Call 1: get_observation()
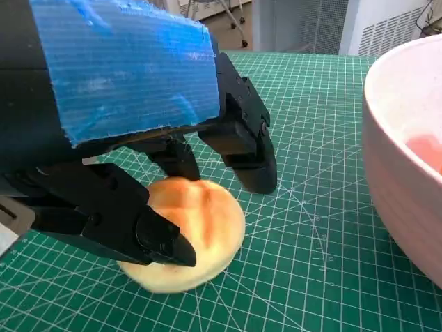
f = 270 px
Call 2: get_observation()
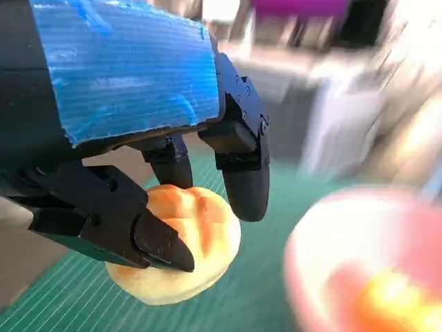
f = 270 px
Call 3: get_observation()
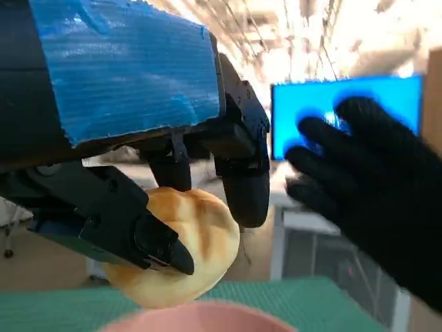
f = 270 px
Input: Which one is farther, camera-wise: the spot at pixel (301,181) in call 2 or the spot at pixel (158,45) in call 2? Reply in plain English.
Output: The spot at pixel (301,181) in call 2 is deeper.
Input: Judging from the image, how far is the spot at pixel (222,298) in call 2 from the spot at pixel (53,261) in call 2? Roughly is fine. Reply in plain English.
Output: I'd say 7 inches.
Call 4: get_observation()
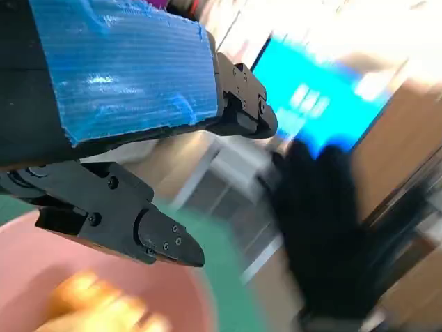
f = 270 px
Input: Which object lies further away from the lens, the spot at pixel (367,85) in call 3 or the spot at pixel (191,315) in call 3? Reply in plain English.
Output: The spot at pixel (367,85) in call 3 is further away.
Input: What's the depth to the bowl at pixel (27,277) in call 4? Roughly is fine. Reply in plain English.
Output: 10 inches from the camera.
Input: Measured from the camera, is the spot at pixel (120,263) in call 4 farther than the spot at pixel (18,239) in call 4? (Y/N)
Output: Y
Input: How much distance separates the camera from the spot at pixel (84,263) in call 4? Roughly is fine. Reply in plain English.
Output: The camera is 12 inches from the spot at pixel (84,263) in call 4.
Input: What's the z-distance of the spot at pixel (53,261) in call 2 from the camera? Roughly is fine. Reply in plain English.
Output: 11 inches, roughly.
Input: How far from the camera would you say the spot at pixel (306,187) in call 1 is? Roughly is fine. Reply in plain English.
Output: About 8 inches from the camera.
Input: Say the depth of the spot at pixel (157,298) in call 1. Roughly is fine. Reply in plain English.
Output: Close to 6 inches.
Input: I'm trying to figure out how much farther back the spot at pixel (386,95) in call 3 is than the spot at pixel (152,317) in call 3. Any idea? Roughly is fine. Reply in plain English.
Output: That's about 34 inches.
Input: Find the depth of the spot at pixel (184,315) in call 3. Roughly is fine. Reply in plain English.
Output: Somewhere near 11 inches.
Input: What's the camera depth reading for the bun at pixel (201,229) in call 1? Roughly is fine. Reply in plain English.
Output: About 6 inches from the camera.
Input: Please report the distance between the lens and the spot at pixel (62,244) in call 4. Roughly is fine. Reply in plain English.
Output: Its depth is about 11 inches.
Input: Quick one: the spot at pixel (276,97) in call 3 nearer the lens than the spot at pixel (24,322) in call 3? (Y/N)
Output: N
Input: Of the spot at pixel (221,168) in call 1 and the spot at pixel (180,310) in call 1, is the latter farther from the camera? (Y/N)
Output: N
